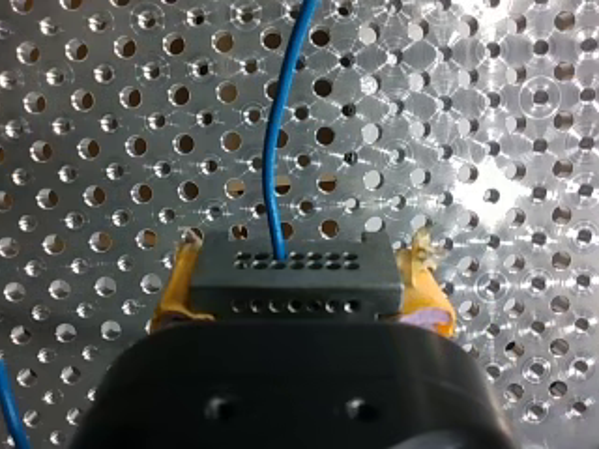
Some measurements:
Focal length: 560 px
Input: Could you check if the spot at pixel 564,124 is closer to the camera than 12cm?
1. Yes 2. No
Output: 2
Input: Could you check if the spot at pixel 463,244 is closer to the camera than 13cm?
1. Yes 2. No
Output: 2
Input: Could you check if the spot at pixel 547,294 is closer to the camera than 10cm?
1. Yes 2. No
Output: 2
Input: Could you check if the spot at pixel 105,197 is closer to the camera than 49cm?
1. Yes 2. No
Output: 1
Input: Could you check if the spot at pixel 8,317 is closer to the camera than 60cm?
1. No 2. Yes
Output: 2
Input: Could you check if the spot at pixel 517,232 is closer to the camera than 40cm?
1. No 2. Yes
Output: 2
